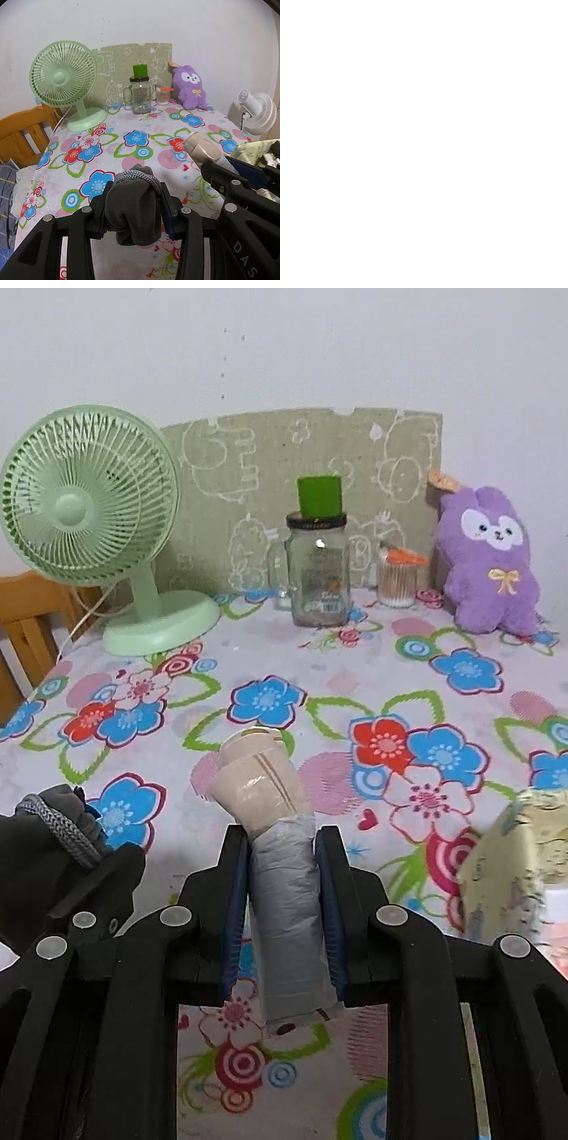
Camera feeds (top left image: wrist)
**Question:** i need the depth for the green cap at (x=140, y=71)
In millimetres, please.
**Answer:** Around 420 millimetres

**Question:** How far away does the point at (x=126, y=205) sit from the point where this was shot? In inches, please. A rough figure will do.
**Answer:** Around 3 inches

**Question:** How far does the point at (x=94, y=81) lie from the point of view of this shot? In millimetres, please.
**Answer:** Around 362 millimetres

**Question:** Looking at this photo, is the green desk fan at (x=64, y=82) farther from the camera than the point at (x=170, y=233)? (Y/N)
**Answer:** Y

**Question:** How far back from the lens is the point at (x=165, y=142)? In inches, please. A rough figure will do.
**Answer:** Around 14 inches

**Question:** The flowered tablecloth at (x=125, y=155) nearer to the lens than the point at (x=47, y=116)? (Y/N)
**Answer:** Y

